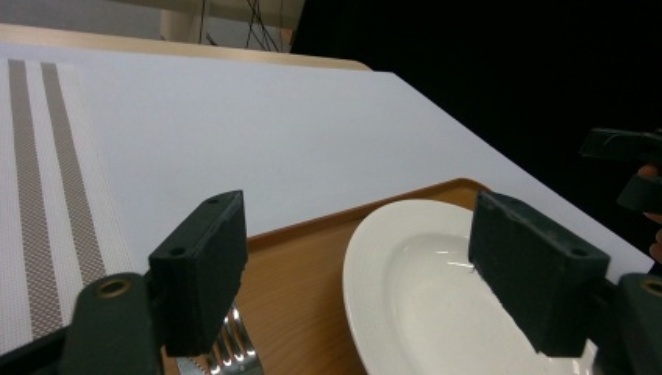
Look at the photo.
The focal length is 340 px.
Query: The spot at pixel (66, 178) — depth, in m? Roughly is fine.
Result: 0.24 metres
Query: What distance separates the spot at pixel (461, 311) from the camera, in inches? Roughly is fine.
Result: 10 inches
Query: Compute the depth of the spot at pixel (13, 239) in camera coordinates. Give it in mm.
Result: 192 millimetres
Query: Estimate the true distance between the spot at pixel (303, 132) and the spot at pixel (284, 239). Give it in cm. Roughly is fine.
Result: 18 centimetres
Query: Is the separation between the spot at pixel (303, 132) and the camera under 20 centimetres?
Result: No
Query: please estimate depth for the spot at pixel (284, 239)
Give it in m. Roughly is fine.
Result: 0.25 metres
